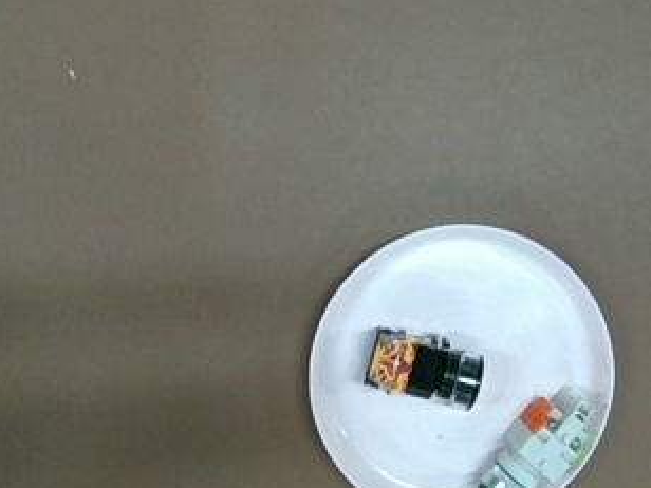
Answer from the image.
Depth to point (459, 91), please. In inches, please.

About 19.5 inches

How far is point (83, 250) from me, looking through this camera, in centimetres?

About 50.3 centimetres

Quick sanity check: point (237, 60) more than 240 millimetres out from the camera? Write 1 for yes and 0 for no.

1

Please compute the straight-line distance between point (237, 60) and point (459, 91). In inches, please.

About 5.4 inches

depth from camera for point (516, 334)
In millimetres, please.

About 499 millimetres

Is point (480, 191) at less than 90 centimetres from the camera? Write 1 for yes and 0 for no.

1

